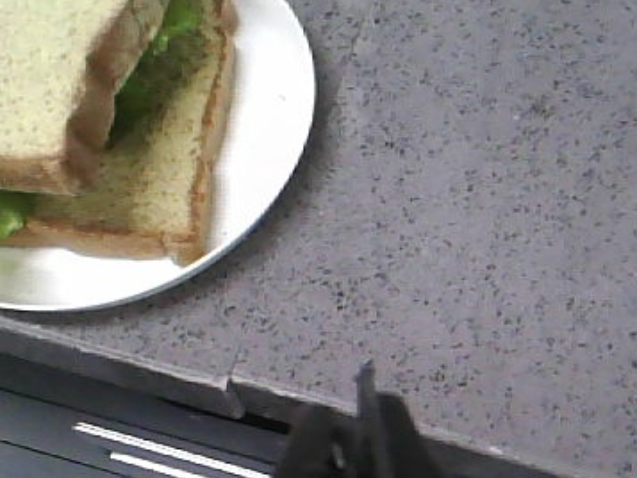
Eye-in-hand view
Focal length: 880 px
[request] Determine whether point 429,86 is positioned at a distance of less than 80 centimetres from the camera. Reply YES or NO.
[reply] YES
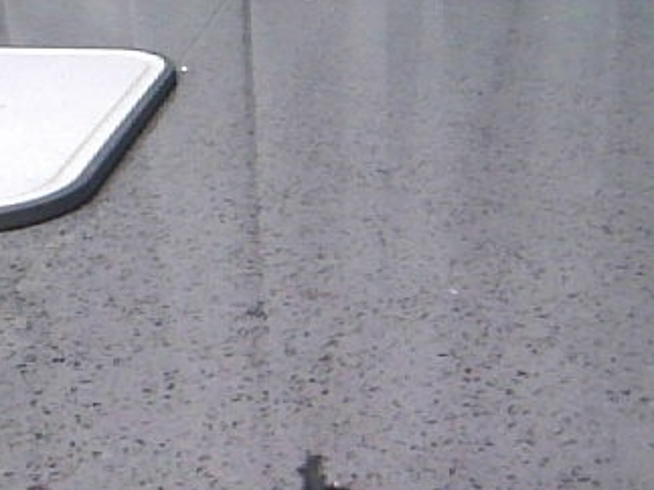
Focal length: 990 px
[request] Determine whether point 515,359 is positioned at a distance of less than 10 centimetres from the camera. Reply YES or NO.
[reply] NO
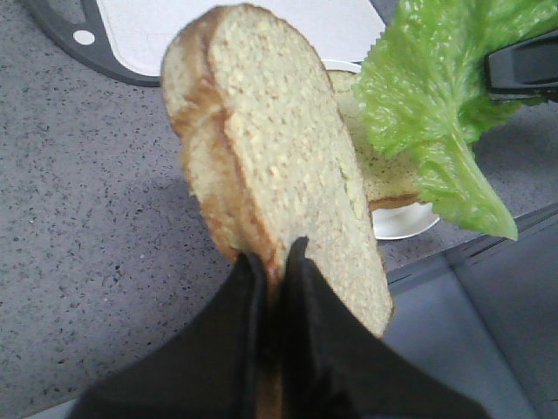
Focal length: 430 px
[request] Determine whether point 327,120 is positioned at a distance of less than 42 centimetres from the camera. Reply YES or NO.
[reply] YES
